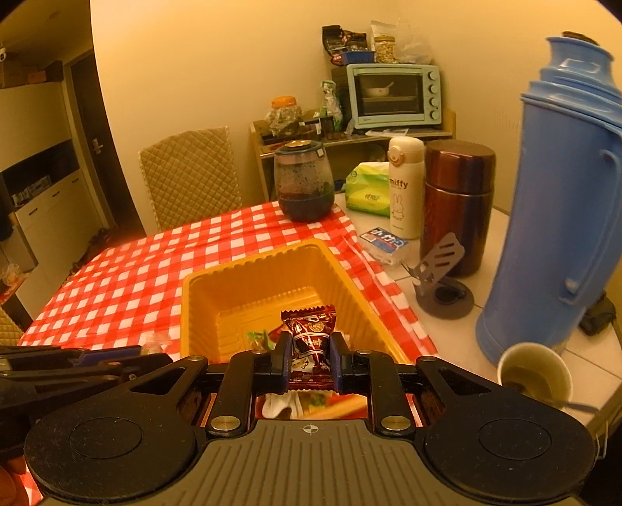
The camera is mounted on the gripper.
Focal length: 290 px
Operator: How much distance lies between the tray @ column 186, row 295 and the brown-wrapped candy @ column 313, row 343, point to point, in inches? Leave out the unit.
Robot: 11.1
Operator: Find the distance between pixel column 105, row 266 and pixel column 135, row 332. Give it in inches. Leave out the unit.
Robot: 13.3
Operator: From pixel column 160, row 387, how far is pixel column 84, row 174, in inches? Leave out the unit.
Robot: 135.8
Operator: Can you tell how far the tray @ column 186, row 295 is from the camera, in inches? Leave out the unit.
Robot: 14.3
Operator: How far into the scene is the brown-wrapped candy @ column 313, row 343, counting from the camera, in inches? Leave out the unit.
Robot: 5.3
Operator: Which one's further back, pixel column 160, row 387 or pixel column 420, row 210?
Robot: pixel column 420, row 210
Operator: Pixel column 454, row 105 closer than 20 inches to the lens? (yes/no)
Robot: No.
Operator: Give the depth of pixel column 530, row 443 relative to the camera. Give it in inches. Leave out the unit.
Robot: 1.6
